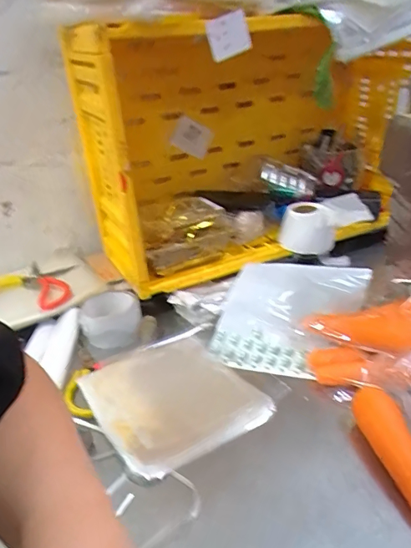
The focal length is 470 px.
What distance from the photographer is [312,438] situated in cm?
55.3

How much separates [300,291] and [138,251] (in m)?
0.280

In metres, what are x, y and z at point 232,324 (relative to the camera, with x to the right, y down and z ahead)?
(0.044, 0.081, 0.748)

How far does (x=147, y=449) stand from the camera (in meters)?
0.537

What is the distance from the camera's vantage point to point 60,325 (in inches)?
31.01

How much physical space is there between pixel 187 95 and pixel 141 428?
2.059 feet

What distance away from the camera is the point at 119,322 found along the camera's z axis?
770 mm

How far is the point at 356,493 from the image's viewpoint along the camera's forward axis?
47.1cm

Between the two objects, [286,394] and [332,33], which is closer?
[286,394]

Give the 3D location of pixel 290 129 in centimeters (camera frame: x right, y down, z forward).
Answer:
(18.1, -30.6, 100.7)

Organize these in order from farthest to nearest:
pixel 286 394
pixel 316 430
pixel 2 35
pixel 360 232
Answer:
pixel 360 232 > pixel 2 35 > pixel 286 394 > pixel 316 430

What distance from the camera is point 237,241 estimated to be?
897 millimetres

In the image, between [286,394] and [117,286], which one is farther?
[117,286]

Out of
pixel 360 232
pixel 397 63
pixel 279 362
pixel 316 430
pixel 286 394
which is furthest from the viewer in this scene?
pixel 360 232

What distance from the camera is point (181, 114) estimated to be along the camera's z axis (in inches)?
35.83

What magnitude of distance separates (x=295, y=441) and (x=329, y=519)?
0.113 m

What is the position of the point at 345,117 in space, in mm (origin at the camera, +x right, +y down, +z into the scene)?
(330, -369, 1115)

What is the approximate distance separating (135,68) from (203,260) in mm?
350

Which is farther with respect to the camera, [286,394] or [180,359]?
[180,359]

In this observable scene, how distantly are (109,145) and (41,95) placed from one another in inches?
6.24

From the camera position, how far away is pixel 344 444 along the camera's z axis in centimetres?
53.6

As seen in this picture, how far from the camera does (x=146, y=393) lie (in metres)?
0.643

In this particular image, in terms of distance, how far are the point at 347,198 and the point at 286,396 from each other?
0.483 metres
